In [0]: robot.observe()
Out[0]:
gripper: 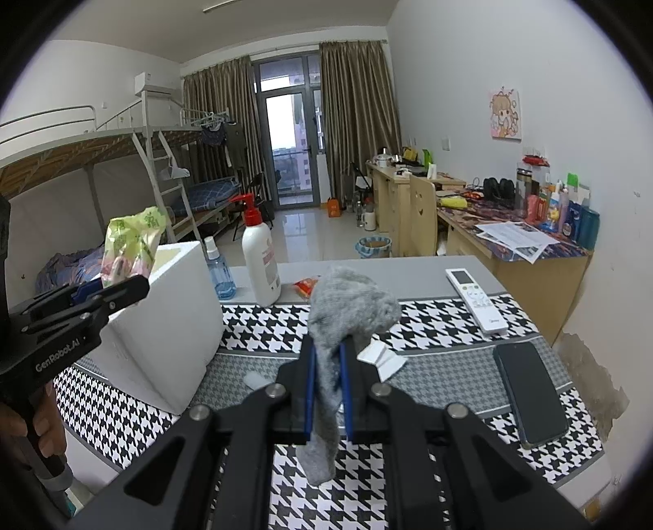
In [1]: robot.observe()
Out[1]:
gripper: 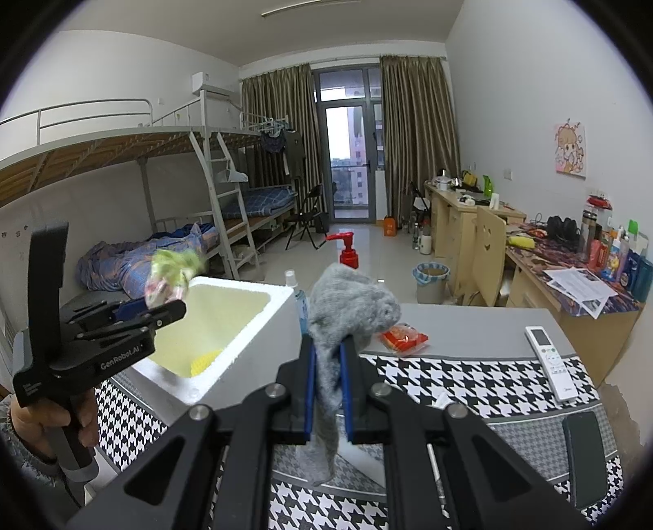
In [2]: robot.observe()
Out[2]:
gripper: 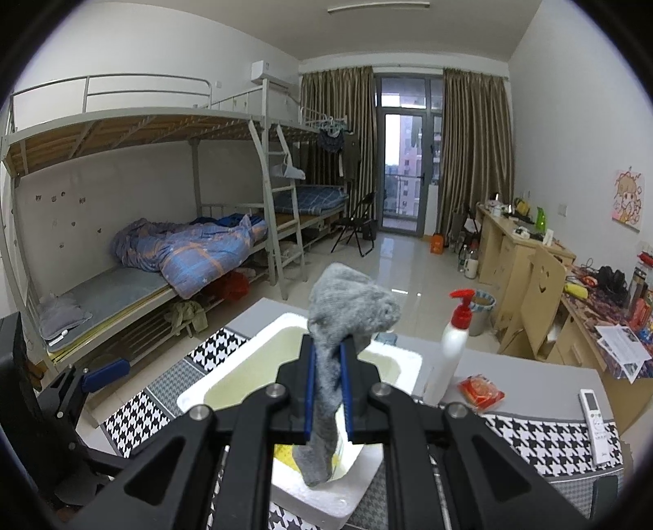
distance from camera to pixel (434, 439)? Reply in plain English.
0.2 ft.
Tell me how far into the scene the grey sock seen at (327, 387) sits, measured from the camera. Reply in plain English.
0.4 ft, roughly.
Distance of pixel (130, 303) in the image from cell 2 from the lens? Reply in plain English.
About 3.5 ft from the camera.
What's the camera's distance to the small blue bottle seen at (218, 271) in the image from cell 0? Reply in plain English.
Somewhere near 1.5 ft.
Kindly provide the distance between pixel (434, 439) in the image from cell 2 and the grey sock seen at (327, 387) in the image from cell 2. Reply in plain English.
The distance is about 0.2 ft.
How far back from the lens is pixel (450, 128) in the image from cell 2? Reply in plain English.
Roughly 9.0 ft from the viewpoint.
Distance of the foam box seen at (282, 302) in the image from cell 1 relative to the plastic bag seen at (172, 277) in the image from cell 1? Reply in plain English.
Approximately 0.4 ft.
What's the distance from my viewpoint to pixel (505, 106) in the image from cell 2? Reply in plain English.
Maybe 7.3 ft.
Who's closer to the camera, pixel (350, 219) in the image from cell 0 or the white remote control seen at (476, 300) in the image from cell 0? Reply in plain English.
The white remote control seen at (476, 300) in the image from cell 0 is in front.
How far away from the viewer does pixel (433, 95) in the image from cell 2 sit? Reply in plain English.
Approximately 9.1 ft.
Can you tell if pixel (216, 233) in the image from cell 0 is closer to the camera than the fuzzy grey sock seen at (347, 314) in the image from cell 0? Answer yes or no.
no
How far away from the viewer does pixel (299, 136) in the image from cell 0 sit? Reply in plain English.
I'd say 11.4 ft.
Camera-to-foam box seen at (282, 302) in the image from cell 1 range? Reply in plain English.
Its depth is about 0.9 ft.
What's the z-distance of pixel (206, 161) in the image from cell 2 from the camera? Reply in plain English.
It's roughly 7.6 ft from the lens.
